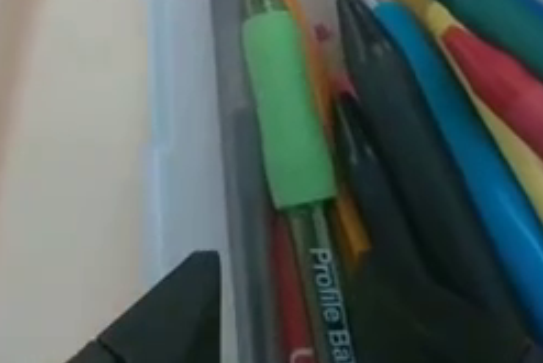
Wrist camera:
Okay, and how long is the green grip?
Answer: Somewhere around 3.4cm.
